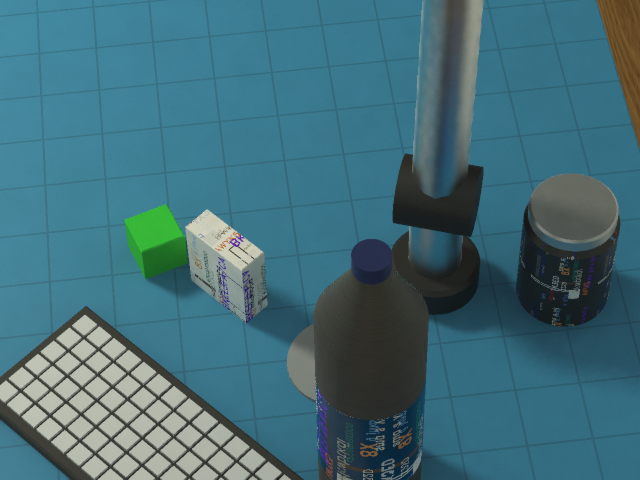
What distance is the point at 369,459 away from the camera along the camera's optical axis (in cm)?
155.3

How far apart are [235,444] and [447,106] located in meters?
0.34

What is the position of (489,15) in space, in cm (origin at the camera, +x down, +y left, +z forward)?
(-23.0, -17.4, 197.9)

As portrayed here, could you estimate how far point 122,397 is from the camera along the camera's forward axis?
168.6 centimetres

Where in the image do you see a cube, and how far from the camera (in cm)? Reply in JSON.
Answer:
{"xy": [156, 241], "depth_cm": 175.6}

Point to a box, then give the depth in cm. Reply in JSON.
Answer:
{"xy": [227, 266], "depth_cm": 170.3}

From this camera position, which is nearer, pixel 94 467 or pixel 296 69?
pixel 94 467

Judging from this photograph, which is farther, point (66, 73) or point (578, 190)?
point (66, 73)

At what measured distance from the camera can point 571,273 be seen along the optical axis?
5.487 feet

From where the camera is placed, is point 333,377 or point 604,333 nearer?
point 333,377

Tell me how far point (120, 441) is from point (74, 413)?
2.00 inches

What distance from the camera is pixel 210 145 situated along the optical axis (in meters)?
1.88

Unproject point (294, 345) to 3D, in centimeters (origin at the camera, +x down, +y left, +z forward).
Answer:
(9.5, 2.3, 173.2)

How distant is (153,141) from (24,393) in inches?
12.39

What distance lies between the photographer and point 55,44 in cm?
196.5

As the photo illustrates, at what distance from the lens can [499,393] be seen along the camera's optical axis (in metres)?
1.70

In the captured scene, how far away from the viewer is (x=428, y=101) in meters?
1.57

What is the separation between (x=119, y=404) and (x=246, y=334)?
0.14 m

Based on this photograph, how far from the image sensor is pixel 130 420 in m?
1.67
